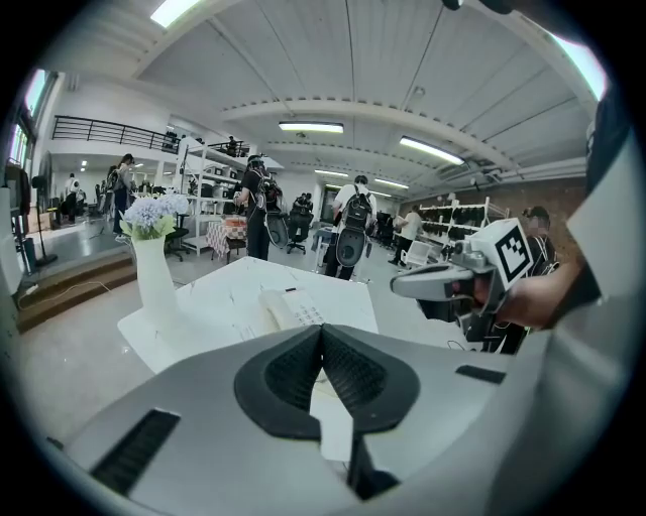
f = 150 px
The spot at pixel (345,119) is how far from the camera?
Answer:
About 87in
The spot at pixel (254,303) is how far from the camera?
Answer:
About 19in
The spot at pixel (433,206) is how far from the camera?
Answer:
About 151in
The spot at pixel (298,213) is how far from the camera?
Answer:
About 126in
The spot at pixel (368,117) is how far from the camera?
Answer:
About 79in
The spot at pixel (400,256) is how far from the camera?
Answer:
About 148in
